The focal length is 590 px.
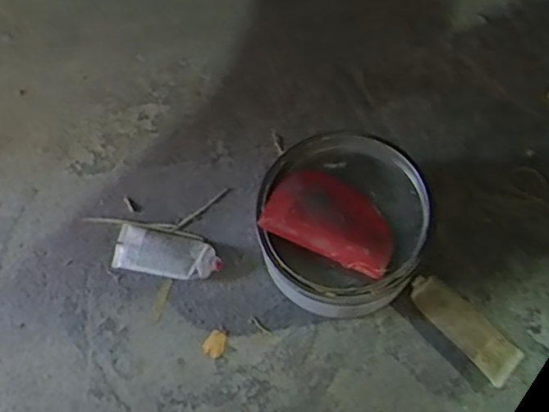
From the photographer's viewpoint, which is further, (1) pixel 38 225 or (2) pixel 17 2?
(2) pixel 17 2

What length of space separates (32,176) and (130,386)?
253mm

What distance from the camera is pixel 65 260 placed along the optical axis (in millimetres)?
607

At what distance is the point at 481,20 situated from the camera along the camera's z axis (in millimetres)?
669

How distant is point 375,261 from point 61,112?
15.73 inches

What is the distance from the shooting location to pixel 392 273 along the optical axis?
47.7 cm

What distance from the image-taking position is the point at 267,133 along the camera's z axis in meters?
0.634

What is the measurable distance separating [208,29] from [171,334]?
35.0cm

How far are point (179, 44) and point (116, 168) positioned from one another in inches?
6.49

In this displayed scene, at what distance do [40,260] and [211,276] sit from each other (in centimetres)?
18.1

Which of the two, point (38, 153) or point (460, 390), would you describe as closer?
point (460, 390)

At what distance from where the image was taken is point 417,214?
19.60 inches

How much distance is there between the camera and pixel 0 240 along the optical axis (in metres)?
0.616

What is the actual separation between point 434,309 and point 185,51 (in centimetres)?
39.5

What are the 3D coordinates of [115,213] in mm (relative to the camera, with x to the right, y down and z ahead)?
(-168, 8, 617)

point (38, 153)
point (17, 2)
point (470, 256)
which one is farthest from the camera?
point (17, 2)

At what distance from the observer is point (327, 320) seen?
0.560 metres

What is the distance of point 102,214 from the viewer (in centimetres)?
61.8

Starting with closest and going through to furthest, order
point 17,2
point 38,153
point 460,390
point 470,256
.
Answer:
point 460,390 < point 470,256 < point 38,153 < point 17,2

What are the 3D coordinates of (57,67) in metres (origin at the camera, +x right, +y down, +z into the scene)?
(-0.252, -0.161, 0.682)

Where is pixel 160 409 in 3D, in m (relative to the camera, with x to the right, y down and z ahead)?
(-0.107, 0.190, 0.548)

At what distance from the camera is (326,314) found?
0.556 meters
